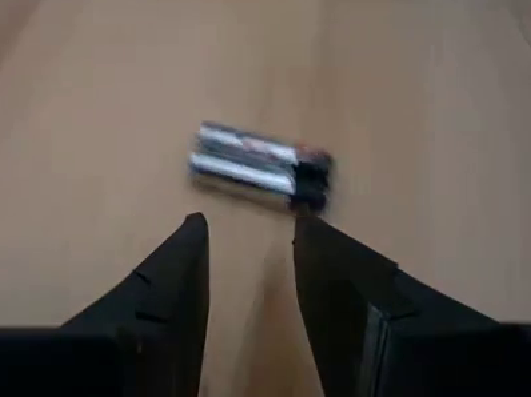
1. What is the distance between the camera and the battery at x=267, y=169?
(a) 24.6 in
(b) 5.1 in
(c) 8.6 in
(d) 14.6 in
b
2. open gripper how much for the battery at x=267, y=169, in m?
0.020 m.
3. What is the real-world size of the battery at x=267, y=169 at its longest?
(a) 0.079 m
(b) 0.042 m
b
